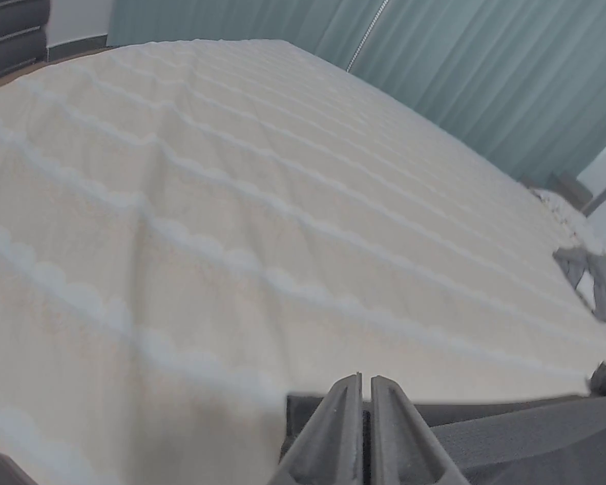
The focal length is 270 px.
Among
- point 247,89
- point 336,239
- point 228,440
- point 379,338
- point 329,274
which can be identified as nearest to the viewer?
point 228,440

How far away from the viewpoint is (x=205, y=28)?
1300 millimetres

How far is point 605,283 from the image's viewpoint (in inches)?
14.86

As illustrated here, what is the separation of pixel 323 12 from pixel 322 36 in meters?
0.122

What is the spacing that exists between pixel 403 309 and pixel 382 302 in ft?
0.072

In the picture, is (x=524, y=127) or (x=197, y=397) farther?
(x=524, y=127)

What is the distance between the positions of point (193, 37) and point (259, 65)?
4.151 ft

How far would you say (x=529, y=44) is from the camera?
0.848m

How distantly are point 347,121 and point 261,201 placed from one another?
1.184 ft

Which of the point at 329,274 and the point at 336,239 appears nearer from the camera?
the point at 329,274

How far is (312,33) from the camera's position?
1.162m

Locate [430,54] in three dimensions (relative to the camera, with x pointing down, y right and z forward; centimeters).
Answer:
(-96.5, 59.1, 106.4)

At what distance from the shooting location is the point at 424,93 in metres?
1.194

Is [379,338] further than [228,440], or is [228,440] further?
[379,338]

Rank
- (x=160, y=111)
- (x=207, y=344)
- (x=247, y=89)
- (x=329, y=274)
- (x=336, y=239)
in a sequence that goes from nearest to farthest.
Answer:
(x=207, y=344) < (x=329, y=274) < (x=336, y=239) < (x=160, y=111) < (x=247, y=89)

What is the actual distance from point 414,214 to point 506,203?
1.822ft

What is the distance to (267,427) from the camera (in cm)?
12.4

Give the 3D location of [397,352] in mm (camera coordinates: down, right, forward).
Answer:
(84, 68, 181)

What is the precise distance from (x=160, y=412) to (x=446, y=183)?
1.912 feet

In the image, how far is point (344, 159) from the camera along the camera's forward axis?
375 millimetres

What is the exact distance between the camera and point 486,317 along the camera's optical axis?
0.246 metres

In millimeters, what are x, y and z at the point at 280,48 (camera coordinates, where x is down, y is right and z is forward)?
(-684, -109, 836)

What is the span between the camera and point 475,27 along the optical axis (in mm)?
905
